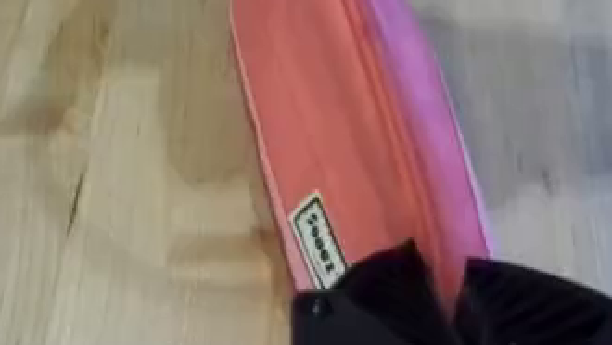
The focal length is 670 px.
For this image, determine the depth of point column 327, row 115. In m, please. 0.229 meters
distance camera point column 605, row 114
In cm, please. 32.7 centimeters
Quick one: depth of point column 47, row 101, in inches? 12.8 inches
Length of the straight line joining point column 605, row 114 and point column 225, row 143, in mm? 180 millimeters
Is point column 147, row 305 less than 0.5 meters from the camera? yes
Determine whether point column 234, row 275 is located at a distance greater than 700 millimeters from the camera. no
